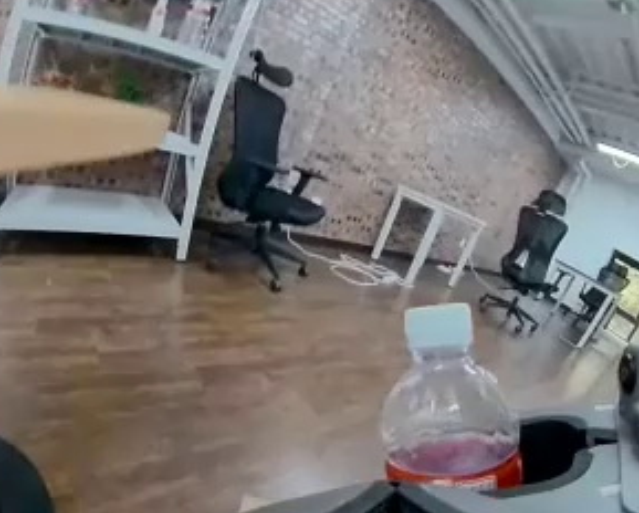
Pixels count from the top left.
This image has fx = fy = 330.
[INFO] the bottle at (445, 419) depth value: 0.12 m.
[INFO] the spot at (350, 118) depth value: 2.68 m.
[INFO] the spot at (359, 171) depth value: 2.94 m.
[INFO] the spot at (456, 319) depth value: 0.13 m.
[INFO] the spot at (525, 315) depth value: 2.78 m.
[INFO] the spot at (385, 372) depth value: 1.38 m.
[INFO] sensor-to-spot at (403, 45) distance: 2.61 m.
